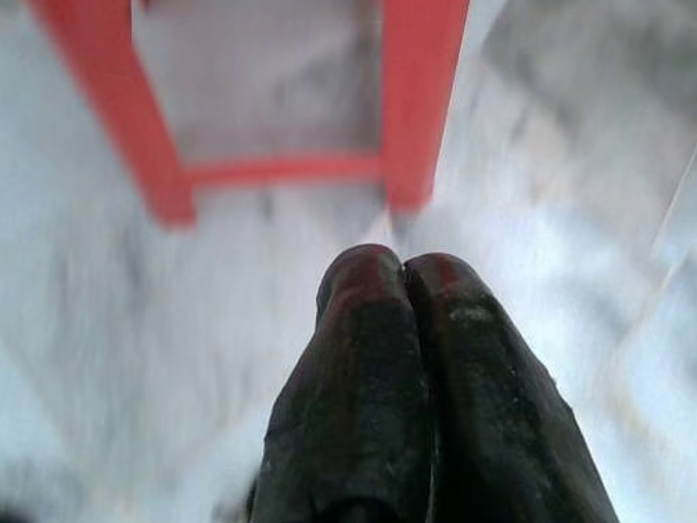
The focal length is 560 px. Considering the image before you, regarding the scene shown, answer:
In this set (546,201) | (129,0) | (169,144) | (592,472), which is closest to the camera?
(592,472)

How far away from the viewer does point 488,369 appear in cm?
6.1

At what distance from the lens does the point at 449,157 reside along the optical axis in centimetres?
69.8

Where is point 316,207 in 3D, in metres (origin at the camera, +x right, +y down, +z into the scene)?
(-0.039, -0.066, 0.677)

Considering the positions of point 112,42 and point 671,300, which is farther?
point 671,300

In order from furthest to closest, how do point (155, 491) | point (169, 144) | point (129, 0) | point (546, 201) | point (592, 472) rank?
point (546, 201) → point (155, 491) → point (169, 144) → point (129, 0) → point (592, 472)

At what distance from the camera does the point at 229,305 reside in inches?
25.66

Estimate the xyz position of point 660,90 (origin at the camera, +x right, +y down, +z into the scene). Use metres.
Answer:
(0.428, -0.234, 0.746)

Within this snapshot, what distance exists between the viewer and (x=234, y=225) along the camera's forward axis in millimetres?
671

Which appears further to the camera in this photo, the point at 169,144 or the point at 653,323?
the point at 653,323

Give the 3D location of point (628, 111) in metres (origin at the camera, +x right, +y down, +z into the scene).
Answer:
(0.374, -0.201, 0.729)

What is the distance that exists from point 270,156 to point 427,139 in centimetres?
24.7

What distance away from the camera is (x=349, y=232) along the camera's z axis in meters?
0.672

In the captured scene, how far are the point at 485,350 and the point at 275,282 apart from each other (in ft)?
1.980

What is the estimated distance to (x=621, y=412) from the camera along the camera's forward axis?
2.103 feet

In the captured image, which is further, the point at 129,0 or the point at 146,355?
the point at 146,355

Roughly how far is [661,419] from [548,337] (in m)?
0.163

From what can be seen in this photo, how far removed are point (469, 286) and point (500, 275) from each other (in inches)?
24.23

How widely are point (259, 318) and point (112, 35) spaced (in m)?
0.365

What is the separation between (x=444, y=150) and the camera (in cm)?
70.0

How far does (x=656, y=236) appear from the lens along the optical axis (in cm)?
68.7

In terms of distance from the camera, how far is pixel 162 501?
1.987 feet

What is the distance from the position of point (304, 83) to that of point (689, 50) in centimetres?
55.2
